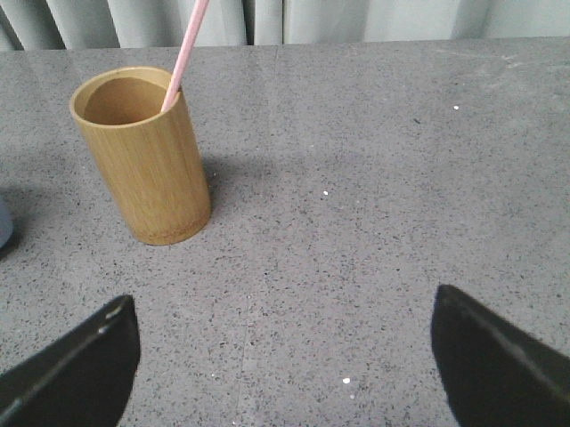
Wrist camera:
> Now determine: the bamboo cup seen at (147, 157) or the surface at (501, 27), which is farther from the camera? Tell me briefly.
The surface at (501, 27).
> Please estimate how far the surface at (329, 32) lies from the bamboo cup seen at (147, 157). Roughly is fine. Tell me briefly.
Somewhere around 42 cm.
> Please compare the surface at (479, 253) and the surface at (272, 192) and say which is nearer to the camera. Answer in a sentence.
Pretty sure it's the surface at (479, 253).
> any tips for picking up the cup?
grip it gently around the sides and keep it upright so the stick doesn't fall out.
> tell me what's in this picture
a bamboo-looking cup with a thin pink stick in it stands on a grey surface, with two dark gripper fingers at the bottom and part of a bluish object at the left edge.
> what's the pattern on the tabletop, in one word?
speckled
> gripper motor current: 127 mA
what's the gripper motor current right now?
127 mA
